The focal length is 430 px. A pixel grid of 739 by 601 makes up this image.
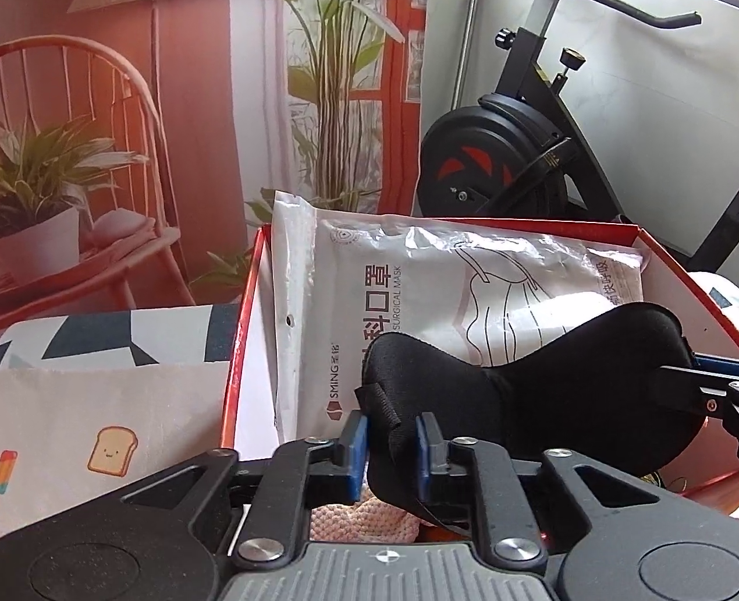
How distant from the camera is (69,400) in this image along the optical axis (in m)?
0.32

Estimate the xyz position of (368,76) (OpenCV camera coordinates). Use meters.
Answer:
(-0.006, -0.392, 0.691)

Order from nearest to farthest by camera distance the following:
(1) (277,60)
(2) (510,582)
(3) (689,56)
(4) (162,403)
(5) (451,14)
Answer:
(2) (510,582)
(4) (162,403)
(1) (277,60)
(3) (689,56)
(5) (451,14)

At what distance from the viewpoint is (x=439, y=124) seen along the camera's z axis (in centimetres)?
108.6

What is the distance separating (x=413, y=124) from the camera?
0.82 meters

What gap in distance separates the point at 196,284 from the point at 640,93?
1121 mm

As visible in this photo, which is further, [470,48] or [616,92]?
[470,48]

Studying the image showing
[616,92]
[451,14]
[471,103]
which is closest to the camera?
[616,92]

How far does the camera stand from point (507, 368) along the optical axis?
22.7 centimetres

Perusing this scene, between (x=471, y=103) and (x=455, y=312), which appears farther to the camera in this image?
(x=471, y=103)

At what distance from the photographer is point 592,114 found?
1.01m

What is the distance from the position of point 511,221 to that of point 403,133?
57.6 centimetres

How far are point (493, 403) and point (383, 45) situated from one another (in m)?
0.69

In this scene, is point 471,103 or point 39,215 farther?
point 471,103

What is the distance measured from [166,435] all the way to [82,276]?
1.279ft

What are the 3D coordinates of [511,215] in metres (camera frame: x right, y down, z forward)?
(0.350, -0.213, 1.030)

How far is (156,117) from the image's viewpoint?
1.693 feet

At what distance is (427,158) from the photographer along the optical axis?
3.816 ft

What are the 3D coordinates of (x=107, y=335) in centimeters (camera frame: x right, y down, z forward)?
(-27.2, 3.3, 39.1)

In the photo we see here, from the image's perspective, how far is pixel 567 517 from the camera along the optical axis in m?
0.07

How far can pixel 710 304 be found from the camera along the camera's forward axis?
0.773ft

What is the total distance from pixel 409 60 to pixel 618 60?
617 mm

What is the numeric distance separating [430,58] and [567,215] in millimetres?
624
